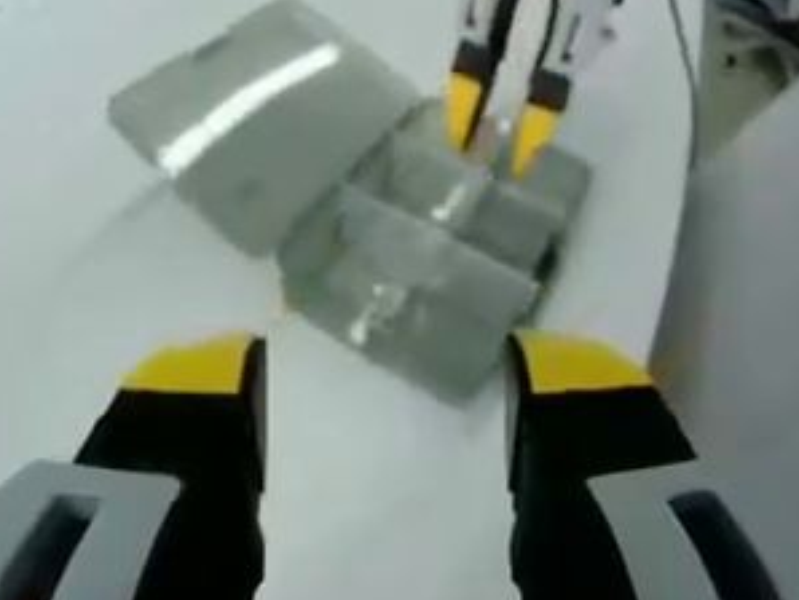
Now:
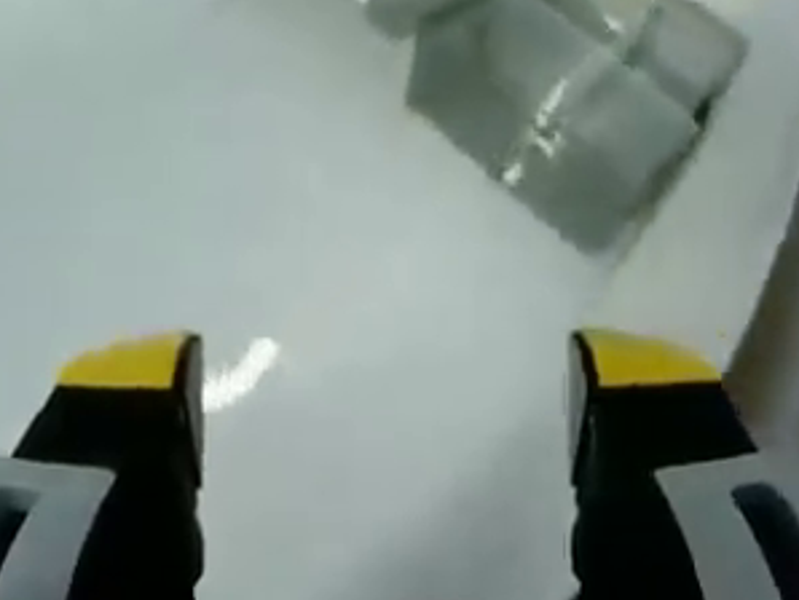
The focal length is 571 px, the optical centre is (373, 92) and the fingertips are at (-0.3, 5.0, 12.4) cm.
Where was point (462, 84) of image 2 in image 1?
[327, 284]
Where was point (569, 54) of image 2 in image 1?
[414, 246]
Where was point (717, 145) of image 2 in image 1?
[573, 279]
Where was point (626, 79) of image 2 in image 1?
[466, 262]
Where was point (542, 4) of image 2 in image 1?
[381, 202]
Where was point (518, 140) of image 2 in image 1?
[386, 325]
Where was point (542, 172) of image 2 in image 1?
[412, 347]
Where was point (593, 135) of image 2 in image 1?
[448, 311]
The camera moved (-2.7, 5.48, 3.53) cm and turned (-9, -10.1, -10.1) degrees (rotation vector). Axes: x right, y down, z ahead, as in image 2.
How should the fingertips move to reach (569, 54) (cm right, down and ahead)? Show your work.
In image 1: (414, 246)
Lens distortion: small
Corrected for the turn = (414, 246) rotated by (9, 10.1, 10.1) degrees = (494, 169)
Shift in y = 169 - 54 = 115 px
Pixels from centre = 169 - 92 = 77 px
Depth = (focal length * move down - pixels from centre * move ahead) / shift = (571 * 5.48 - 77 * 3.53) / 115 = (3129.08 - 271.81) / 115 = 2857.27 / 115 = 24.8 cm
Right of the camera: about 9.0 cm
Down from the camera: about -1.7 cm
From the fingertips = (right, down, depth) - fingertips = (9.0, -1.7, 24.8) - (-0.3, 5.0, 12.4) = (9.3, -6.7, 12.4) cm
Between the fingers? no
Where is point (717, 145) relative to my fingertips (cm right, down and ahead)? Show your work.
In image 1: (573, 279)
Lens distortion: too large to triangulate
Depth by eye: about 27.6 cm
Right of the camera: about 19.2 cm
Down from the camera: about 3.0 cm
From the fingertips = (right, down, depth) - fingertips = (19.2, 3.0, 27.6) - (-0.3, 5.0, 12.4) = (19.5, -2.0, 15.2) cm
Between the fingers? no
